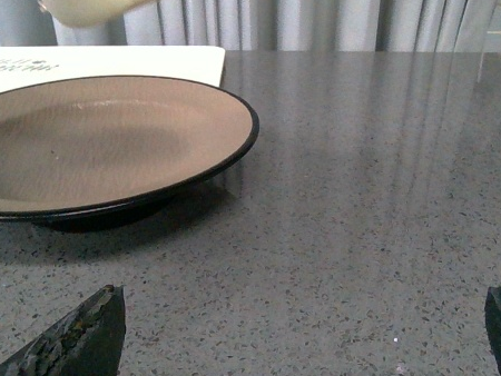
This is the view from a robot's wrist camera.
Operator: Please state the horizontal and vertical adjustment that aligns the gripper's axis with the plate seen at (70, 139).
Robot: 15.7 centimetres to the left, 6.2 centimetres down.
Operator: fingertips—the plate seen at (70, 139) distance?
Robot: Approx. 29.9 centimetres.
